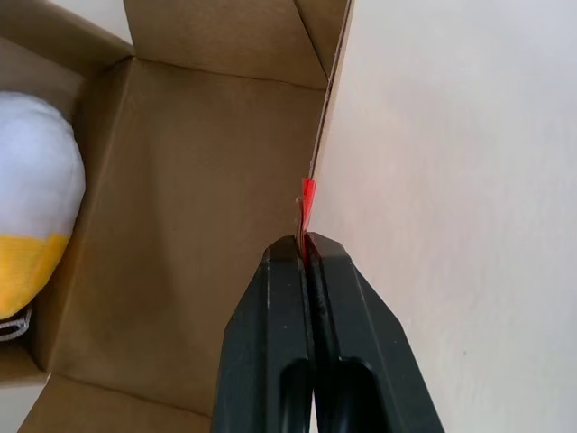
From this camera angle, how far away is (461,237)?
176 millimetres

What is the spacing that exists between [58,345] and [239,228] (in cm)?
9.6

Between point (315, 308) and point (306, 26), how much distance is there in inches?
4.25

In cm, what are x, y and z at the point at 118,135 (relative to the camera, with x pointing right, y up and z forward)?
(-7.8, 3.9, 16.6)

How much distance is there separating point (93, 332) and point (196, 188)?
0.080 m

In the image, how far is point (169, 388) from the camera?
15.3 centimetres

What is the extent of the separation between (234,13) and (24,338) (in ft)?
0.572

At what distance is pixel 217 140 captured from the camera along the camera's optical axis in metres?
0.167

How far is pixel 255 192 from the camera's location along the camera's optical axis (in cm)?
16.1

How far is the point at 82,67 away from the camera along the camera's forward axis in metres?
0.173

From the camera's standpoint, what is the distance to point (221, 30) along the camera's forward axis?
14.3 centimetres

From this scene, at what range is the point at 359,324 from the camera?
0.201ft

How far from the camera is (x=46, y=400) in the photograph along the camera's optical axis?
146mm

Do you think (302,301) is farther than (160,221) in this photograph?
No

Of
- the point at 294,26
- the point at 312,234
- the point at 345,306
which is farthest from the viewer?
the point at 294,26

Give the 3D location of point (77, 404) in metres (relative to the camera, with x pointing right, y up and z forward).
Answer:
(-0.085, -0.079, 0.146)

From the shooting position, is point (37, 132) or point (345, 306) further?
point (37, 132)
